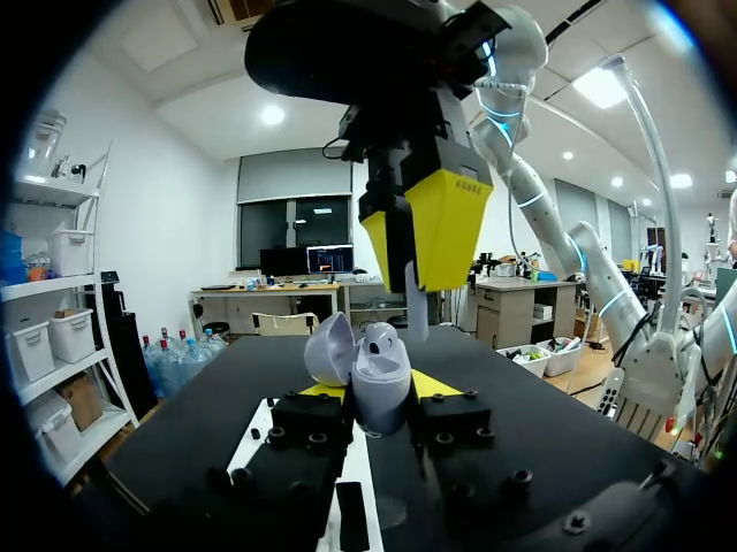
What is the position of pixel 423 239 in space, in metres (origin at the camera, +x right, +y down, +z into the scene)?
(0.014, -0.013, 0.075)

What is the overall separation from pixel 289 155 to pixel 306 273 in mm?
1605

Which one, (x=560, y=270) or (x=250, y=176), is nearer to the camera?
(x=560, y=270)

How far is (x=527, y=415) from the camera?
258 millimetres

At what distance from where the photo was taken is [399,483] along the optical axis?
0.592ft

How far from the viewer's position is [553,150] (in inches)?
86.99

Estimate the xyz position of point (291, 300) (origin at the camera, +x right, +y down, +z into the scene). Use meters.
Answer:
(-0.986, 0.222, 2.600)

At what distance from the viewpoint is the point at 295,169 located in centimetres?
270.8

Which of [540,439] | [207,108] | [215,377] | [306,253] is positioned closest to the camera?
[540,439]

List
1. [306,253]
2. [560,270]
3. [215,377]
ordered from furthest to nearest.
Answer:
[306,253] > [560,270] > [215,377]

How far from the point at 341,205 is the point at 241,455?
2.92m

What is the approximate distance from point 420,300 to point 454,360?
0.45m

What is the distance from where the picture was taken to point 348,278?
96.81 inches

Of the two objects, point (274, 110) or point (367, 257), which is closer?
point (274, 110)

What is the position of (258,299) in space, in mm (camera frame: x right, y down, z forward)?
(-1404, 216, 2563)

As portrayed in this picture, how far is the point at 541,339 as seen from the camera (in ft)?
5.83

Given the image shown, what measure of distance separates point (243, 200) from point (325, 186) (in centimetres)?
110.5

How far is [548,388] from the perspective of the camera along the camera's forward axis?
0.31 meters

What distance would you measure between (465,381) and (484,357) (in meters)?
0.12

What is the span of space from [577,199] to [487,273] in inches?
119.32

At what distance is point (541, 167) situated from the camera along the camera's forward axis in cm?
277.4

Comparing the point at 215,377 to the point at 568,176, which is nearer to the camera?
the point at 215,377

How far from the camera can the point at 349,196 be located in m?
2.84
